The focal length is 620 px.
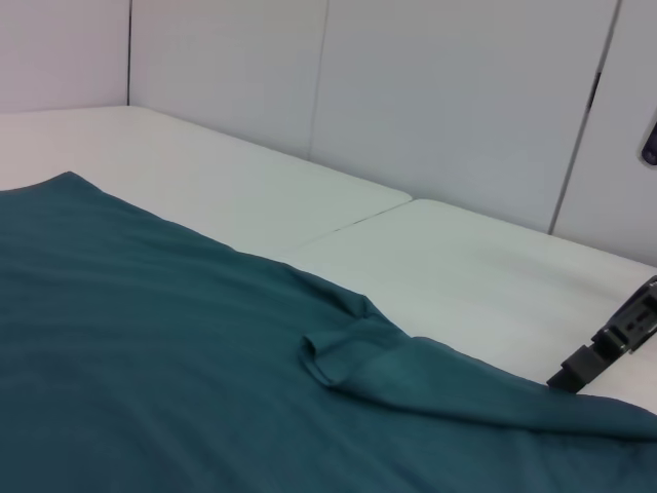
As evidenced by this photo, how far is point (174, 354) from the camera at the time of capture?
432 millimetres

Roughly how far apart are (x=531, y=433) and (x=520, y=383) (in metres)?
0.047

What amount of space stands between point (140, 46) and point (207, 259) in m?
0.691

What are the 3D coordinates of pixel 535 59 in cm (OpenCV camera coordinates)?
(26.9, -24.2, 79.6)

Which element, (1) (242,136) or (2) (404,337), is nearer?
(2) (404,337)

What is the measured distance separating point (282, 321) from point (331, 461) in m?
0.157

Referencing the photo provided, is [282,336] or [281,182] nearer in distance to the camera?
[282,336]

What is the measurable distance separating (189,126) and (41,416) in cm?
79.8

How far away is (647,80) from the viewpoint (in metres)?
0.738

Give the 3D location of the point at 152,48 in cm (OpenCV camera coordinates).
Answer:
(-29.9, -35.7, 111.4)

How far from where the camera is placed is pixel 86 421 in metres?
0.357

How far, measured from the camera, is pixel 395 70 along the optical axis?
0.896 m

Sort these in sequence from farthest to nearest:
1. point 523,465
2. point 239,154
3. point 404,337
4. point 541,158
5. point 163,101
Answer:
point 163,101, point 239,154, point 541,158, point 404,337, point 523,465

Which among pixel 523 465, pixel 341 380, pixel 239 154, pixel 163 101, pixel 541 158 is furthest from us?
pixel 163 101

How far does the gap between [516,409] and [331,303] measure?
17.8 centimetres

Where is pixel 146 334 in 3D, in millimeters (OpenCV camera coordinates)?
(-126, 60, 451)

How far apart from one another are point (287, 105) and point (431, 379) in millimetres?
666

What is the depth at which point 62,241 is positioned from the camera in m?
0.575

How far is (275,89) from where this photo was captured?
1013mm

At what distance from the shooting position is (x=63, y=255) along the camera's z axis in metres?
0.551

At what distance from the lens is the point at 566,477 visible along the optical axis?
1.219 feet

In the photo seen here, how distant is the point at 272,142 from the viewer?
1044 mm

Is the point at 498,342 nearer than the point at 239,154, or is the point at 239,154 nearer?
the point at 498,342
